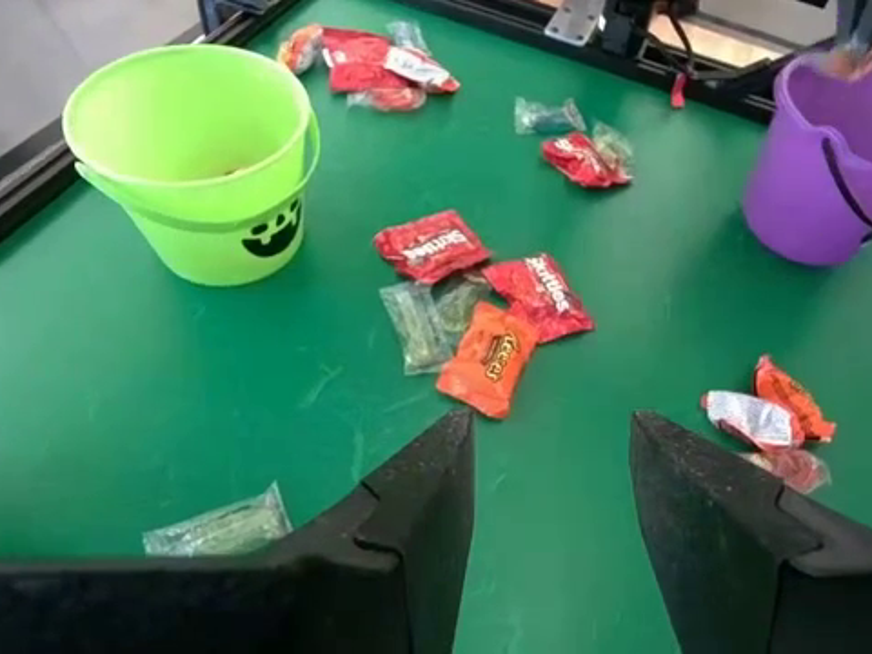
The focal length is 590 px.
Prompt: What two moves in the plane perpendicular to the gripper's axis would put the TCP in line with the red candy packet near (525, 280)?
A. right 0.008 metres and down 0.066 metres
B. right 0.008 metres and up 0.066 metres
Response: A

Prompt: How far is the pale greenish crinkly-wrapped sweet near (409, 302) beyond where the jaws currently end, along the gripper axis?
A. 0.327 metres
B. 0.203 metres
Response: A

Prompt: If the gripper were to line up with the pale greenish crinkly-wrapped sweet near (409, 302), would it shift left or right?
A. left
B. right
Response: A

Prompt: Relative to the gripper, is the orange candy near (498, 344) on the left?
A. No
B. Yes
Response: B

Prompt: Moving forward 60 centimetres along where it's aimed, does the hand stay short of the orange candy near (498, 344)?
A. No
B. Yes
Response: A

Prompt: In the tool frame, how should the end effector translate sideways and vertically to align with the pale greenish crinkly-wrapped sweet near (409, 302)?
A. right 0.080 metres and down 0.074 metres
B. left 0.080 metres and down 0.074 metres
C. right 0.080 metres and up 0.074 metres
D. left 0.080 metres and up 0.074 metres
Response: B

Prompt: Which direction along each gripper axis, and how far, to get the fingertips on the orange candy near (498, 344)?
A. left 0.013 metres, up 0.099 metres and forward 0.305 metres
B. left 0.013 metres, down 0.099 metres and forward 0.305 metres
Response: B

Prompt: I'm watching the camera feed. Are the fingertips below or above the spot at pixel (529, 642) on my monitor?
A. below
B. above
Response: B

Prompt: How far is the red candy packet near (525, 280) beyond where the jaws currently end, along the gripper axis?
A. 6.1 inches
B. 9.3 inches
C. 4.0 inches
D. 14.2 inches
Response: D

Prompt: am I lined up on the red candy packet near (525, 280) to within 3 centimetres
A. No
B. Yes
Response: A

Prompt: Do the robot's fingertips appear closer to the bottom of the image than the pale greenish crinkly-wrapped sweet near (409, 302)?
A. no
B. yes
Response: B

